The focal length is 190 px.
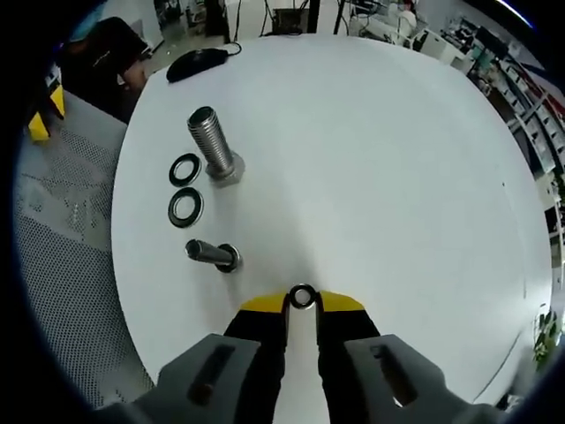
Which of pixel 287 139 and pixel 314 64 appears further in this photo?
pixel 314 64

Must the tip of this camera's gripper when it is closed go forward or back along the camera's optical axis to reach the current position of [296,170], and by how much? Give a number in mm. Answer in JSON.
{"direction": "forward", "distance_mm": 24}

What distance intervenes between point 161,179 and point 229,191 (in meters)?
0.08

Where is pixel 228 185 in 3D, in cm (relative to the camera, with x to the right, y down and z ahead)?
(-5.2, -2.2, 14.6)

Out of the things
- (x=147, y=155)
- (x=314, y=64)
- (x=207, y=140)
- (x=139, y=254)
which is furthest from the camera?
(x=314, y=64)

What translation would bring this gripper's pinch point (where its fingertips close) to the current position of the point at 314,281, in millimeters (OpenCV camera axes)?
(5, -7, -3)

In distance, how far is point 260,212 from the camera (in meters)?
0.14

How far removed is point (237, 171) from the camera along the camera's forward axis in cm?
14.2

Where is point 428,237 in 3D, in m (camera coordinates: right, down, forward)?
(0.126, 0.023, 0.137)

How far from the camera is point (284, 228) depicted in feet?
0.45

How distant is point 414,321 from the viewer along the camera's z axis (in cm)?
11.4

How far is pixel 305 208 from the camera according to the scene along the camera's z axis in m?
0.14

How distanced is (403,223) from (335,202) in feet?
0.21

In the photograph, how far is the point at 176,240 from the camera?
130mm

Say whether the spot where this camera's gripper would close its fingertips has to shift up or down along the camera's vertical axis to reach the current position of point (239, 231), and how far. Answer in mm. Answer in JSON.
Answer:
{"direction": "up", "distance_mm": 41}

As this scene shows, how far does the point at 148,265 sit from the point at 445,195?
30.1 centimetres

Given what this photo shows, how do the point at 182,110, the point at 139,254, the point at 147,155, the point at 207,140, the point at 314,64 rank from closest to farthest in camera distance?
1. the point at 207,140
2. the point at 139,254
3. the point at 147,155
4. the point at 182,110
5. the point at 314,64

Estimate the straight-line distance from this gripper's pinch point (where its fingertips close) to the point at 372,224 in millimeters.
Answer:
70

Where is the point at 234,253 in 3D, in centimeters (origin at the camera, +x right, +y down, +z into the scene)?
(-4.0, 2.8, 12.3)

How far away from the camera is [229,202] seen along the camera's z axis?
141 millimetres

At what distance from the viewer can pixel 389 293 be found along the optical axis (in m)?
0.12

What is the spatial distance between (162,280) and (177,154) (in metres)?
0.12

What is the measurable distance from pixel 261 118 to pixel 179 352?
0.23 meters

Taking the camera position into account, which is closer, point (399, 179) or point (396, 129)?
point (399, 179)

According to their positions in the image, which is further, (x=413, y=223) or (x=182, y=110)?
(x=182, y=110)

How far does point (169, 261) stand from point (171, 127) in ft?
0.50

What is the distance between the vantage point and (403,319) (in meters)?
0.12
